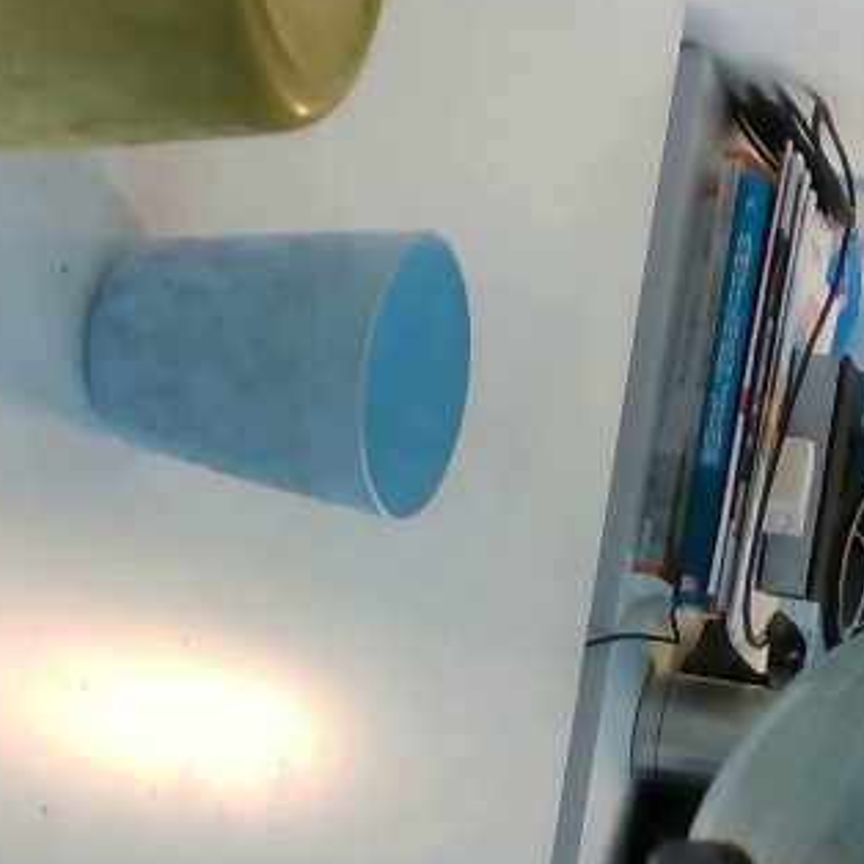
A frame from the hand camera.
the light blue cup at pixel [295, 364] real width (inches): 2.6
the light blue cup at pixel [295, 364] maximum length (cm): 10.7
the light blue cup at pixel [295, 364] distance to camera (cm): 42.1
